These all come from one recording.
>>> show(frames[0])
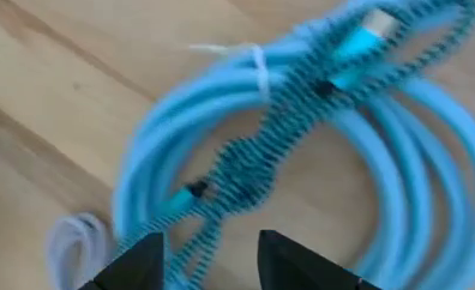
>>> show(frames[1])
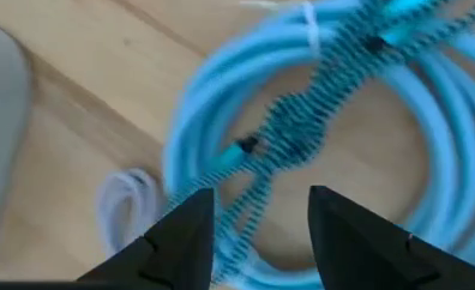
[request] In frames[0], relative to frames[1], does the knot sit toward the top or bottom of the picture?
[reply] Bottom.
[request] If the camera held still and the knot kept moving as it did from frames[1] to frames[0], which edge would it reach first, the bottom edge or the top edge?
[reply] The bottom edge.
